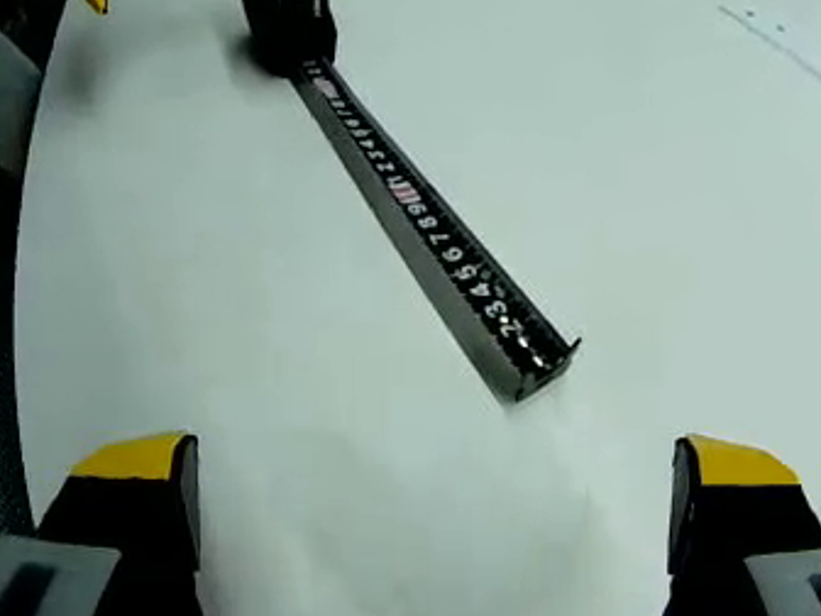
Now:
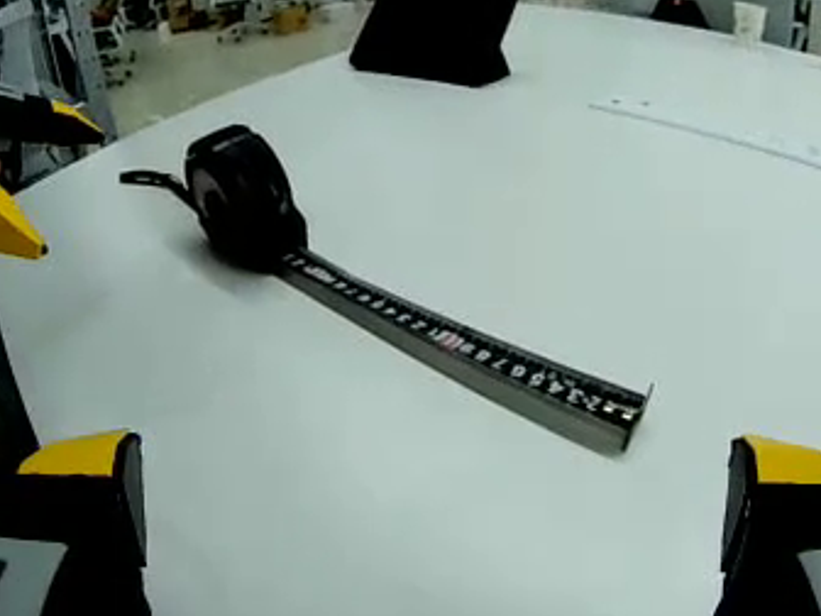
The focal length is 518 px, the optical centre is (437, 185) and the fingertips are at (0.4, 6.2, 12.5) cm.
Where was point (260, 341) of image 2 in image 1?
[248, 142]
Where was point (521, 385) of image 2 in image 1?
[446, 272]
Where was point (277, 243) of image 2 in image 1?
[303, 48]
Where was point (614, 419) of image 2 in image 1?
[520, 358]
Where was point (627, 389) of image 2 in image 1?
[554, 329]
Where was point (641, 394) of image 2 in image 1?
[566, 344]
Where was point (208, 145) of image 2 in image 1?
out of view
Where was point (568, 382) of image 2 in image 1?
[497, 290]
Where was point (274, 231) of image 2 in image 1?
[304, 34]
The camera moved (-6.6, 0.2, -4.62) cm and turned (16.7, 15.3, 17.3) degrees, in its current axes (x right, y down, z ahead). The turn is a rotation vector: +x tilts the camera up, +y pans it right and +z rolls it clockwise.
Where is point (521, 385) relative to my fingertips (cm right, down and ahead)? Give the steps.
Same point in image 1: (446, 272)
Lens distortion: small
Corrected for the turn = (446, 272) rotated by (-16.7, -15.3, -17.3) degrees = (354, 458)
Shift in x = 354 - 521 = -167 px
Pixels from centre = 354 - 437 = -83 px
Depth = (focal length · move right - pixels from centre · move ahead) / shift = (518 · (-6.6) - (-83) · (-4.62)) / (-167) = (-3418.8 - 383.46) / (-167) = -3802.26 / (-167) = 22.8 cm
Right of the camera ≈ 3.9 cm
Down from the camera ≈ 9.3 cm
Offset = (right, down, depth) - fingertips = (3.9, 9.3, 22.8) - (0.4, 6.2, 12.5) = (3.5, 3.1, 10.3) cm
Would the fingertips close on that exact spot? no
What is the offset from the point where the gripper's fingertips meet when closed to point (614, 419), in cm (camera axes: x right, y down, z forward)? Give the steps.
Same point in image 1: (520, 358)
Lens distortion: too large to triangulate
Estimated depth ≈ 19.8 cm
Right of the camera ≈ 7.6 cm
Down from the camera ≈ 10.1 cm
Offset = (right, down, depth) - fingertips = (7.6, 10.1, 19.8) - (0.4, 6.2, 12.5) = (7.2, 3.9, 7.3) cm
Would the fingertips close on that exact spot? no
